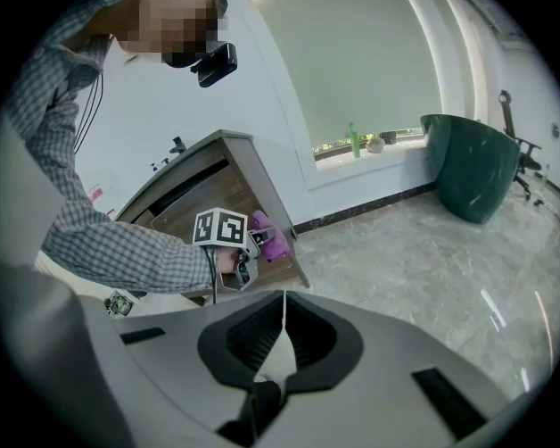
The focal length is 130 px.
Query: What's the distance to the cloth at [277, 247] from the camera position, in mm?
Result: 366 millimeters
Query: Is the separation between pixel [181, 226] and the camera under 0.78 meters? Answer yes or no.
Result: Yes
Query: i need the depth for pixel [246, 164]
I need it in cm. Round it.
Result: 43 centimeters
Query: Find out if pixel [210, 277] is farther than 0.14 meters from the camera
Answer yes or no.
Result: Yes
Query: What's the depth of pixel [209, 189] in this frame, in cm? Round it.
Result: 37 centimeters
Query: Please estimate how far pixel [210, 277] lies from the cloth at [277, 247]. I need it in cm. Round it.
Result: 19 centimeters
